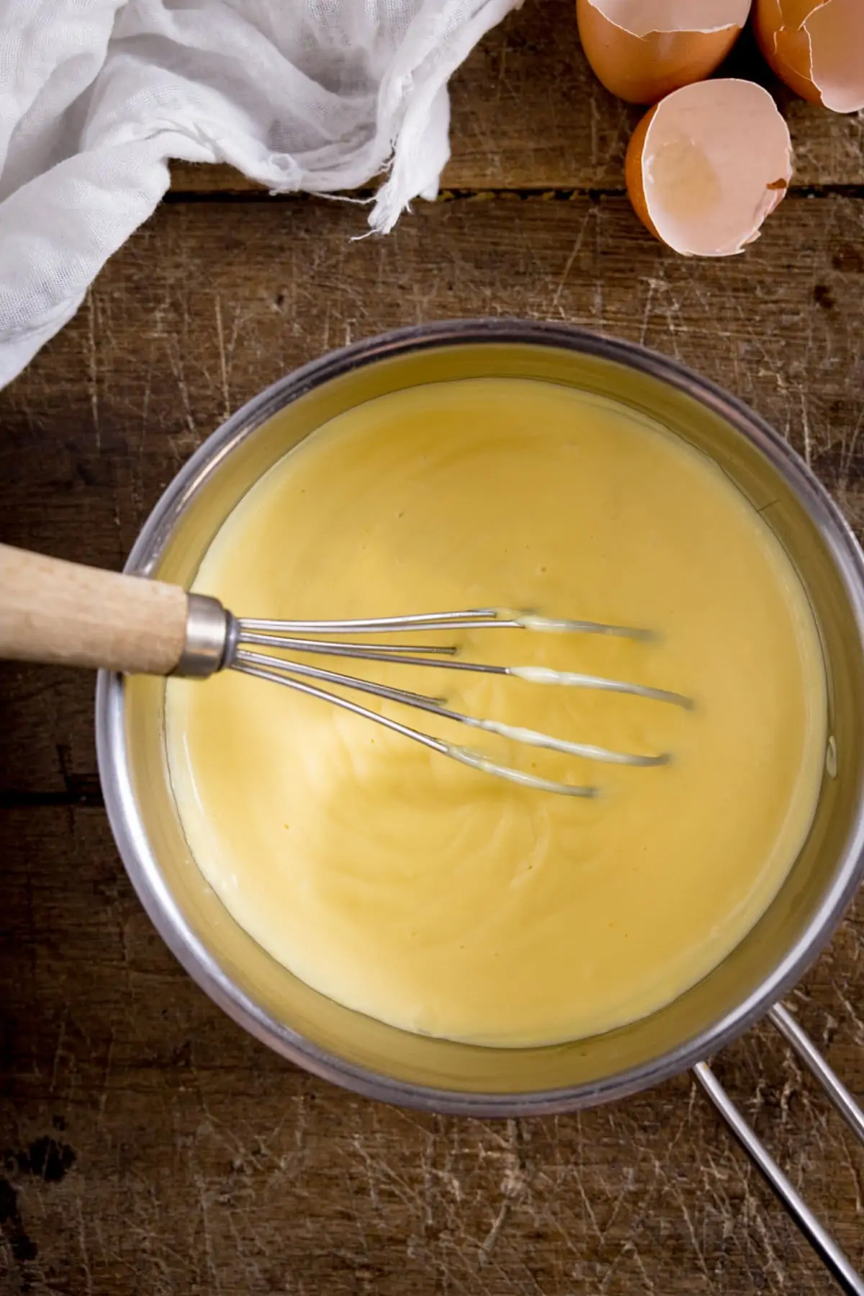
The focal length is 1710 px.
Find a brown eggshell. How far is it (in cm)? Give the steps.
Pixel: (709, 166)
Endpoints: (671, 248), (749, 82)
Size in the image = √((749 − 671)² + (248 − 82)²) = 183 px
Actual size ≈ 4.4 cm
Depth = focal length × actual size ÷ size in the image = 1710 × 4.4 ÷ 183 = 41.1 cm
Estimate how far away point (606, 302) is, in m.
0.419
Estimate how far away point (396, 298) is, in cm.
42.0
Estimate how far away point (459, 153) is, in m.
0.421
